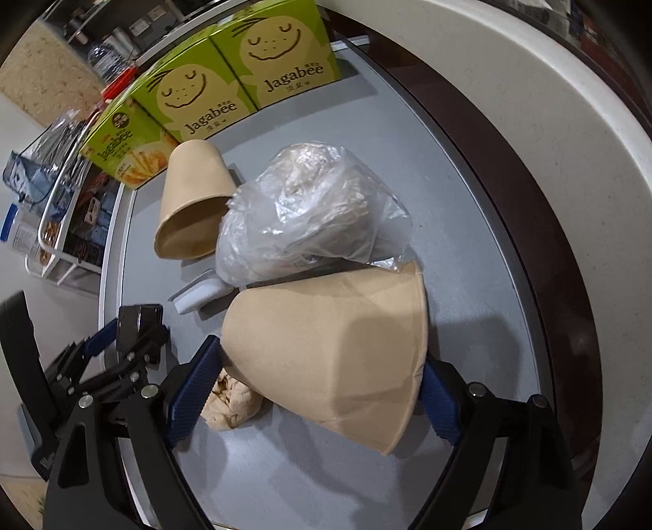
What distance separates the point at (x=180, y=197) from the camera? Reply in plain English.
From the viewpoint of this photo, the point at (x=180, y=197) is 146 mm away.
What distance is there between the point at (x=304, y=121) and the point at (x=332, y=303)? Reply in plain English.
The actual distance between the point at (x=304, y=121) and the point at (x=332, y=303) is close to 193 mm.
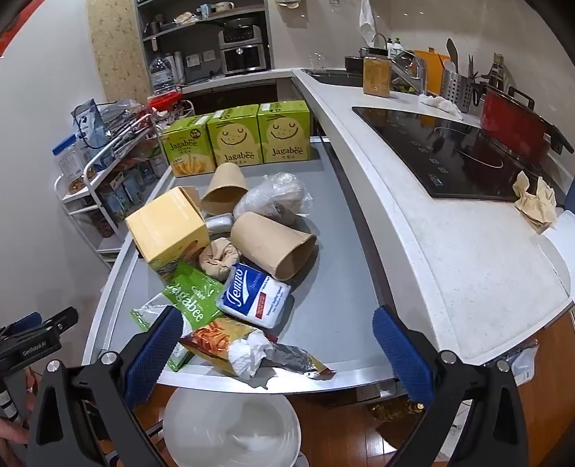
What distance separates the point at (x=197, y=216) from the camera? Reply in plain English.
From the viewpoint of this photo, the point at (x=197, y=216) is 264 mm away.
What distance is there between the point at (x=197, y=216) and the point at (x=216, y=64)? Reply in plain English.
The actual distance between the point at (x=197, y=216) and the point at (x=216, y=64) is close to 1553 mm.
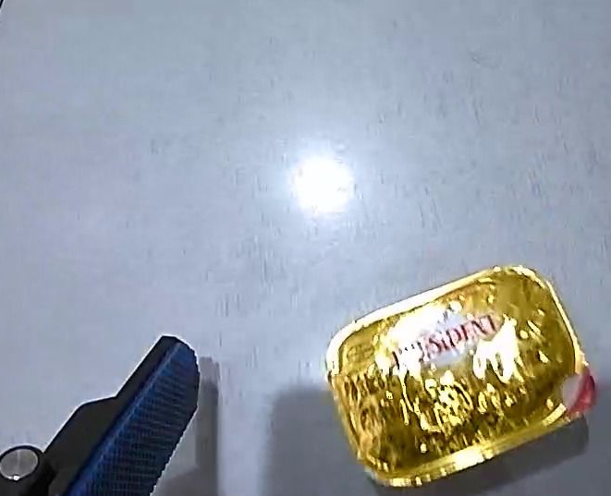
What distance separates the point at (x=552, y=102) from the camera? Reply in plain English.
From the viewpoint of this photo, the point at (x=552, y=102) is 139 mm away.
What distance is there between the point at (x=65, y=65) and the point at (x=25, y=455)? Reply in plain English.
The actual distance between the point at (x=65, y=65) and the point at (x=25, y=455) is close to 137 mm.
